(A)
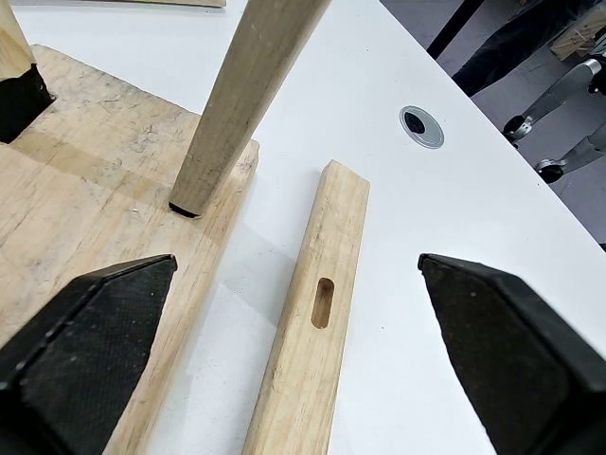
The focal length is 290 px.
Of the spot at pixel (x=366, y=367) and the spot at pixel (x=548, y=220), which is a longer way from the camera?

the spot at pixel (x=548, y=220)

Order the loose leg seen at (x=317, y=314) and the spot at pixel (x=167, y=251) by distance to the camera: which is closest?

the spot at pixel (x=167, y=251)

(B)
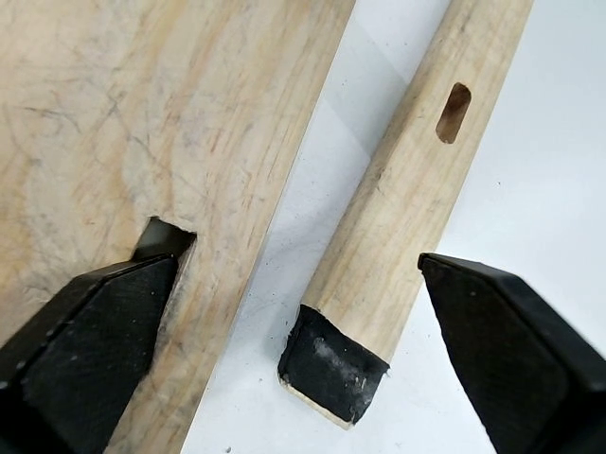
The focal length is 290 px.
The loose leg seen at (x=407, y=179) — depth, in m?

0.113 metres

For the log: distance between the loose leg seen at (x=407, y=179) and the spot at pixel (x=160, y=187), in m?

0.089 metres

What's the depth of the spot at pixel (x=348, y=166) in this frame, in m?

0.130 metres

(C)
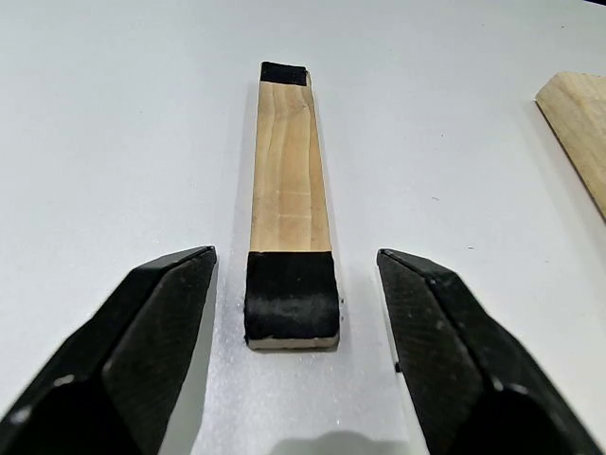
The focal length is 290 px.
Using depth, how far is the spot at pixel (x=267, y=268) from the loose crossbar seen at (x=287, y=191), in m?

0.031 metres

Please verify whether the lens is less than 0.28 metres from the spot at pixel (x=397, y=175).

yes

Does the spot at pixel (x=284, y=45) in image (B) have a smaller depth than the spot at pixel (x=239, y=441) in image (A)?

yes

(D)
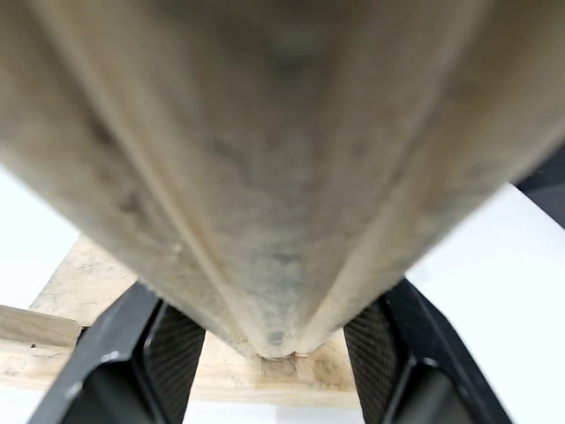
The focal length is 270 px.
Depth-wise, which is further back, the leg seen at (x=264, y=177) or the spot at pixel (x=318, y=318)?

the spot at pixel (x=318, y=318)

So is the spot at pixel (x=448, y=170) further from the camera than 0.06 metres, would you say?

no

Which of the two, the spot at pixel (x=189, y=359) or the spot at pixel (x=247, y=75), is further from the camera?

the spot at pixel (x=189, y=359)

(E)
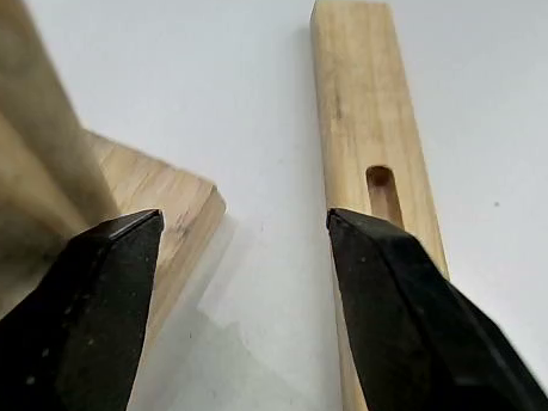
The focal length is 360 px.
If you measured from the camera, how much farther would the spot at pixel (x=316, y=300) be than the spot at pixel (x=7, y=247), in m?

0.078 metres

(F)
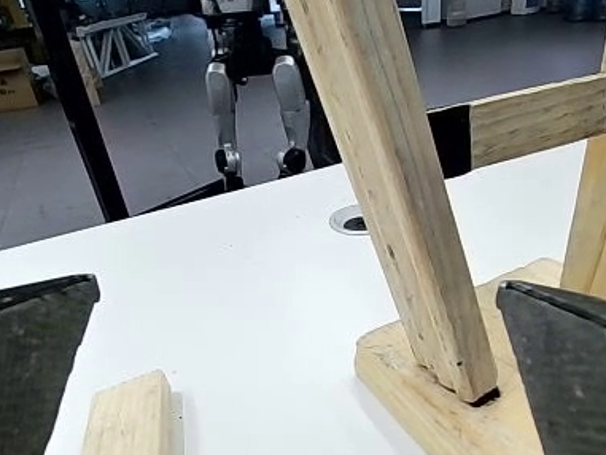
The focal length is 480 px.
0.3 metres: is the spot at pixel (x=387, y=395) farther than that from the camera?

no

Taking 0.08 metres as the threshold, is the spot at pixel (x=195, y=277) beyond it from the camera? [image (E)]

yes

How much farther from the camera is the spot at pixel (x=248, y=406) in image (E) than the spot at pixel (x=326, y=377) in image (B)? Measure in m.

0.026 metres

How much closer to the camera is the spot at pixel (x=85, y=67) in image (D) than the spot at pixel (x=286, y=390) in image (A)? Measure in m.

0.108 metres

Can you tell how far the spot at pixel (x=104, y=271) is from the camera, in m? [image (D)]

0.167 metres

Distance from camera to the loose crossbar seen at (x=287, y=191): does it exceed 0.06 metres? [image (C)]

yes

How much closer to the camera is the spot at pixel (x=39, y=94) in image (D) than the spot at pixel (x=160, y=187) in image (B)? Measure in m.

0.057 metres

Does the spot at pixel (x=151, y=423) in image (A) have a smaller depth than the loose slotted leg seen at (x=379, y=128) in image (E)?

yes

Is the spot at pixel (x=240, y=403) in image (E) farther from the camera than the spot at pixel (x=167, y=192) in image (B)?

yes

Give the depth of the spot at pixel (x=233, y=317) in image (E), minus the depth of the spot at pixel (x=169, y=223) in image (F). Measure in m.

-0.321 metres

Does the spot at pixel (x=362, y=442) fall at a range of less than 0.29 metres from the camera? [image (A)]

yes

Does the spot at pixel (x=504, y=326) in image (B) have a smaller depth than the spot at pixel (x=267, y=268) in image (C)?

yes

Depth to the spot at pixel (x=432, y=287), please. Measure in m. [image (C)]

0.066 metres

